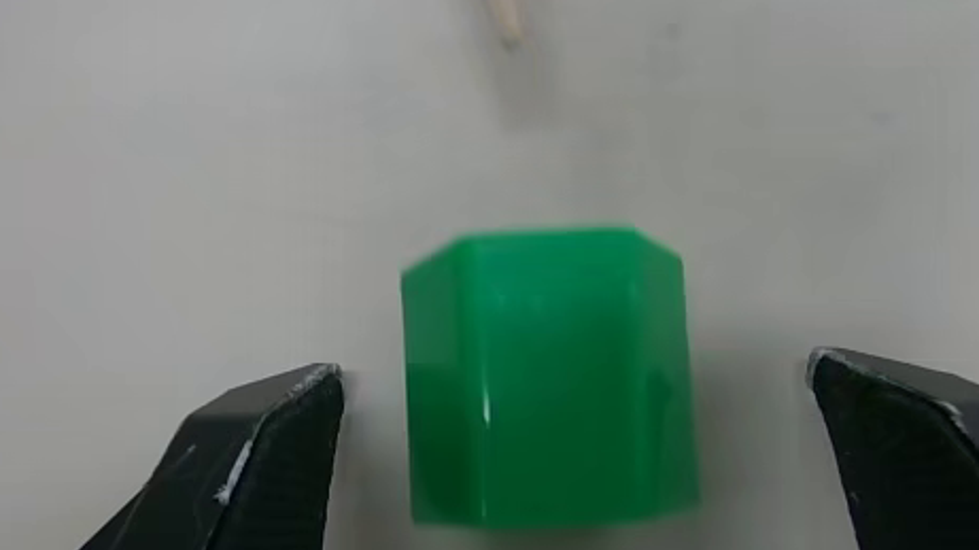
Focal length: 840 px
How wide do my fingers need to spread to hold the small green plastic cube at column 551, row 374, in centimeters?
3.3 centimeters
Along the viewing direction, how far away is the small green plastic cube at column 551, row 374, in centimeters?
Close to 8.1 centimeters.
